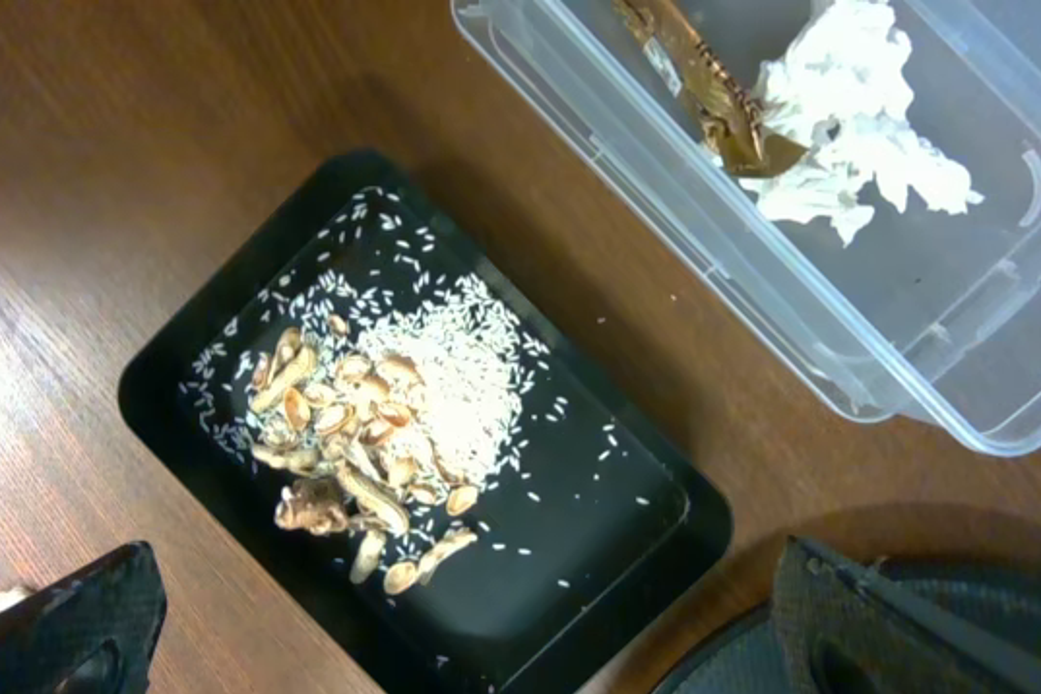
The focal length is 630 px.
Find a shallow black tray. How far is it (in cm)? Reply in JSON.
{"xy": [495, 630], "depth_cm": 34.4}
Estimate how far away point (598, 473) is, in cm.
33.8
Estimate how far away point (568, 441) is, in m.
0.339
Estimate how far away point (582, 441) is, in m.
0.338
